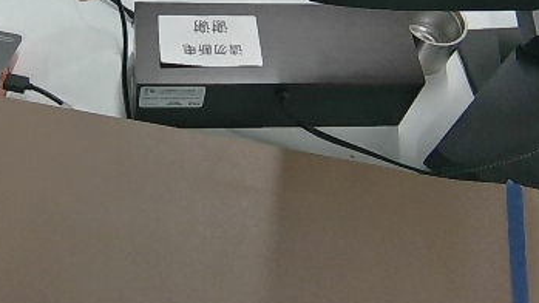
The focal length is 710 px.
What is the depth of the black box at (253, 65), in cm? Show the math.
Physical size ≈ 22.6 cm
Endpoints: (133, 65), (419, 65)
Size in pixels = 419 - 133 = 286 px
Depth = focal length × physical size / size in pixels = 710 × 22.6 / 286 = 56.1 cm
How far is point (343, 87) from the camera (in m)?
0.554
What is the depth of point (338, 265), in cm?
42.9
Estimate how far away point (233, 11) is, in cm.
58.0
